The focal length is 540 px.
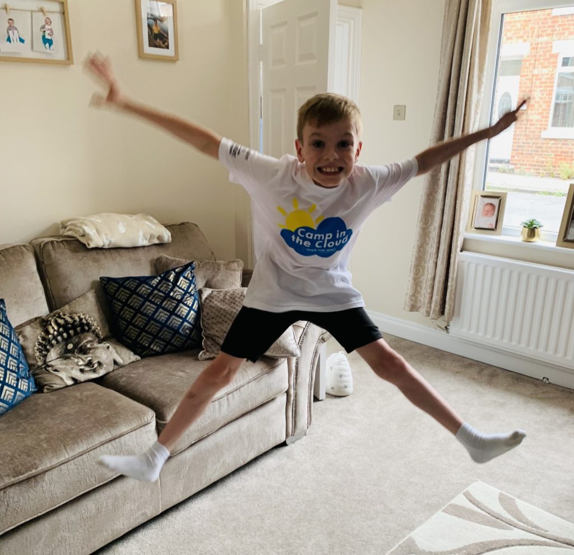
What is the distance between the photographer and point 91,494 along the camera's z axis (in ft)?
6.14

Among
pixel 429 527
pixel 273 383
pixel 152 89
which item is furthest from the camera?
pixel 152 89

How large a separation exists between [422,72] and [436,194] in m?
0.85

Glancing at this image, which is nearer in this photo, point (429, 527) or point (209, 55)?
point (429, 527)

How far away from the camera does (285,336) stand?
246cm

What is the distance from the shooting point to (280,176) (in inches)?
67.9

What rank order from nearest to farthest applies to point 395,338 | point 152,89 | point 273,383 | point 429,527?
point 429,527
point 273,383
point 152,89
point 395,338

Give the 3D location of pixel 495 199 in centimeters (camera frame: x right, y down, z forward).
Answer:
(137, -51, 356)

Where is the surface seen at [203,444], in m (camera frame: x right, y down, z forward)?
(-0.34, 0.68, 2.23)

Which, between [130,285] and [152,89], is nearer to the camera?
[130,285]

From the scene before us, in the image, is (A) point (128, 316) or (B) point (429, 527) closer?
(B) point (429, 527)

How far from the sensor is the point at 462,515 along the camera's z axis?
7.13 ft

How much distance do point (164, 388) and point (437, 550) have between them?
3.93ft

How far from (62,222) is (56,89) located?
663 millimetres

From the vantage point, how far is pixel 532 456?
2.61m

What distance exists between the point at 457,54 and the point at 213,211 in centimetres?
178

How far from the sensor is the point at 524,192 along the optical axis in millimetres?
3520

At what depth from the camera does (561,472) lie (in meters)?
2.49

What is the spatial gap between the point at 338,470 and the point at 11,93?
2329 mm

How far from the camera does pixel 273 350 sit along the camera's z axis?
96.1 inches

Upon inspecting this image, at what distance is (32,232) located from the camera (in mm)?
2746

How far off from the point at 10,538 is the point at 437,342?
2.99 m

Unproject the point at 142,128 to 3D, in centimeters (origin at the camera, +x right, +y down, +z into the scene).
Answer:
(-82, -85, 310)
